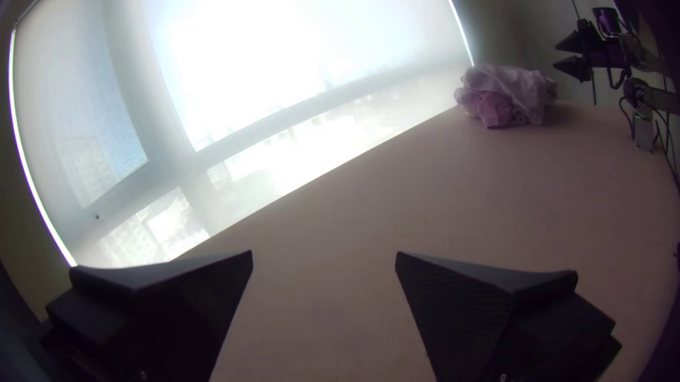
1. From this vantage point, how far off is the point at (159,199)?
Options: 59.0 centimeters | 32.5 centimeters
59.0 centimeters
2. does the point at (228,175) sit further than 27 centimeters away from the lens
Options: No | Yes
Yes
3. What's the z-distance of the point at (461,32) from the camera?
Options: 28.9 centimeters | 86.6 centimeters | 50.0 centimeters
86.6 centimeters
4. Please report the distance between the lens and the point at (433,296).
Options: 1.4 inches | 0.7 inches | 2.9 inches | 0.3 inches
2.9 inches
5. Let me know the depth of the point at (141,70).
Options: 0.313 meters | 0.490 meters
0.490 meters
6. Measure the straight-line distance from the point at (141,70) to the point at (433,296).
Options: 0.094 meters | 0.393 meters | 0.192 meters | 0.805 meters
0.805 meters
